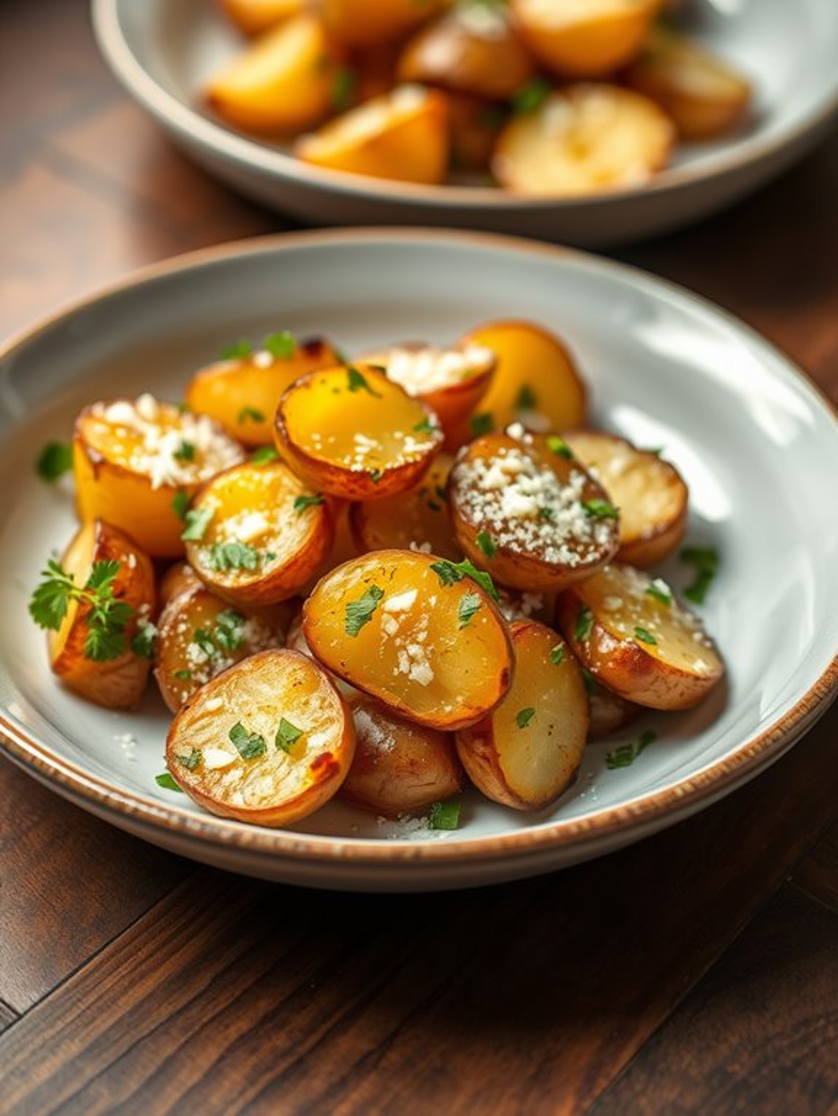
the potato wedge at x=411, y=637 grasp width - 37 mm.
real length of the potato wedge at x=411, y=637 - 52 mm.
